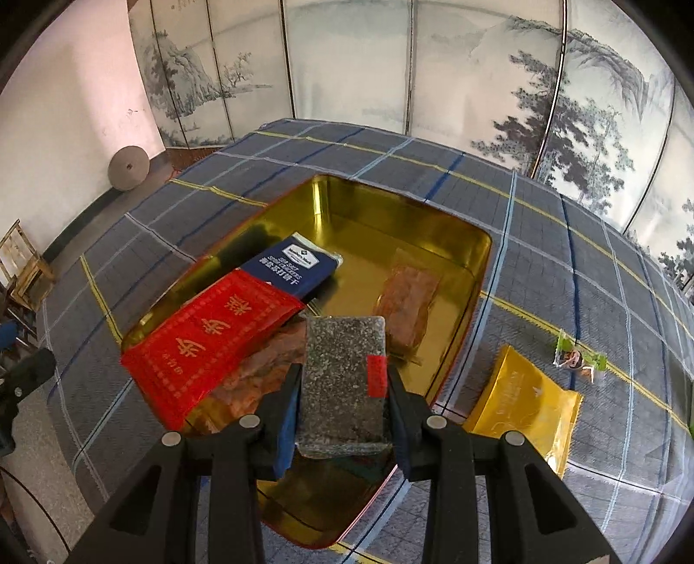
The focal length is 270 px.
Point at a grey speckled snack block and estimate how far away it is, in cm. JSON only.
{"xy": [345, 369], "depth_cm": 10.3}
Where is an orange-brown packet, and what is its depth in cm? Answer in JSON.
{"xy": [408, 304], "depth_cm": 17.9}
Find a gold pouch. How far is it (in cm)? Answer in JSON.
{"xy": [521, 404], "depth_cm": 13.7}
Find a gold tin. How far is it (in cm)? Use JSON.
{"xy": [438, 221], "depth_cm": 20.6}
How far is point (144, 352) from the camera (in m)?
0.116
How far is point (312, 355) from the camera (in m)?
0.106
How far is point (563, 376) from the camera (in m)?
0.158
